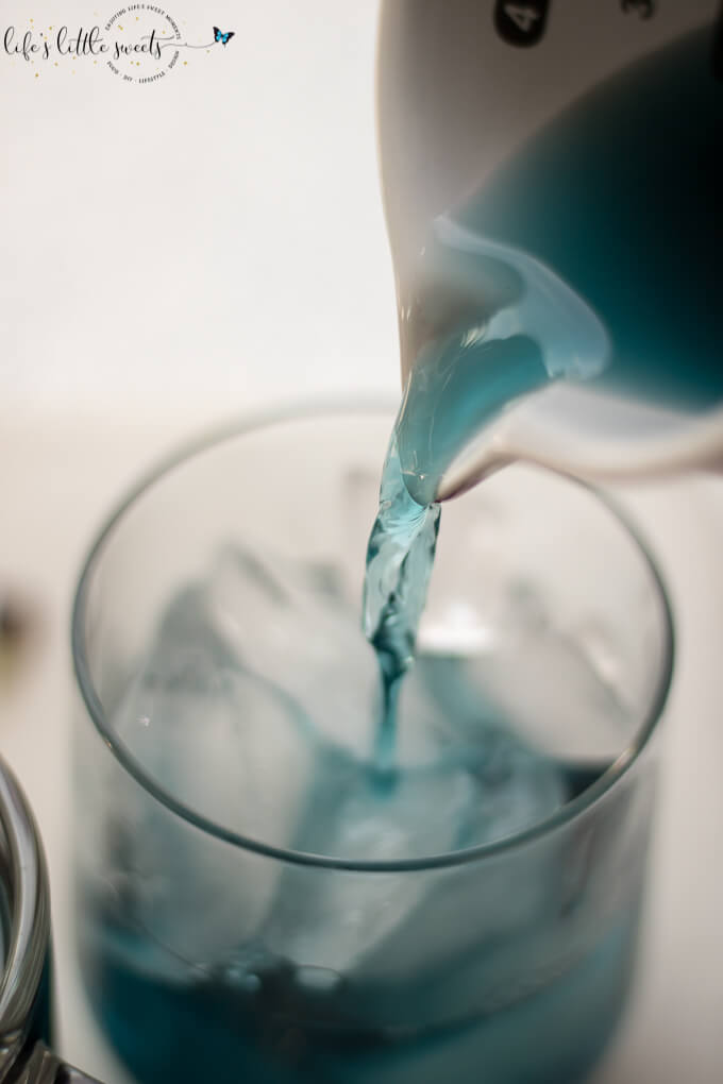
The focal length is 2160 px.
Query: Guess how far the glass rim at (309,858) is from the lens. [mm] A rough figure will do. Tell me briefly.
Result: It's about 269 mm away.
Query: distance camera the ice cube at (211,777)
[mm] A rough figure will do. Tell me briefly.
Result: I'd estimate 328 mm.
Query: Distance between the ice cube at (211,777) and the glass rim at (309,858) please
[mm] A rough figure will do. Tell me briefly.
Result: Around 61 mm, point to point.
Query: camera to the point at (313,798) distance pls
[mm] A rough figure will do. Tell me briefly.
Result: I'd estimate 331 mm.
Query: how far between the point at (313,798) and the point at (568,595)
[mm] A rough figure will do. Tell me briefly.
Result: Looks like 58 mm.
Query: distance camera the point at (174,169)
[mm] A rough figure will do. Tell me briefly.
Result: 392 mm or so.
